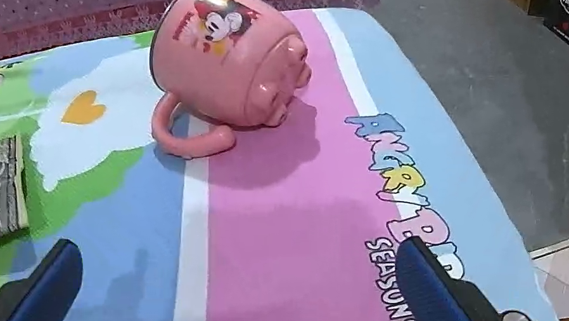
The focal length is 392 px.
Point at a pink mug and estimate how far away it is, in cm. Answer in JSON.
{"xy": [229, 72], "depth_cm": 19.9}
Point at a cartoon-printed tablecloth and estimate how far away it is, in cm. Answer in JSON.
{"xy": [299, 249], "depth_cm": 16.7}
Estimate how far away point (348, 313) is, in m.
0.140
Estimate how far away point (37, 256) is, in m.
0.177
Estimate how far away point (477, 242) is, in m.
0.154
